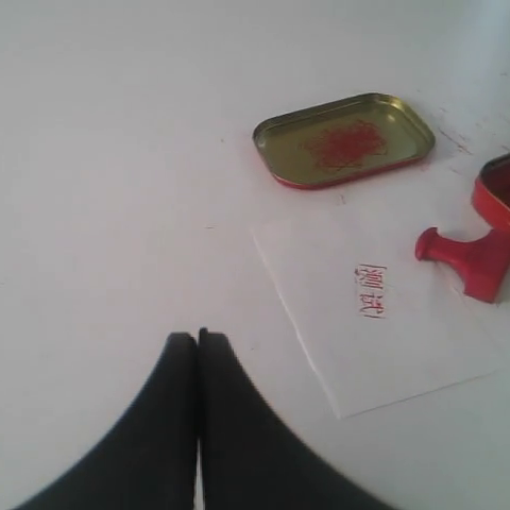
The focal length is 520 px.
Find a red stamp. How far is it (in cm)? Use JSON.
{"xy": [369, 275], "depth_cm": 33.3}
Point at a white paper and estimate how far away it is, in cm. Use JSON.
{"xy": [388, 332], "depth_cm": 30.5}
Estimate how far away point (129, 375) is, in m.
0.295
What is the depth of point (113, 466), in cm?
6.8
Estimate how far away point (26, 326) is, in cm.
32.1
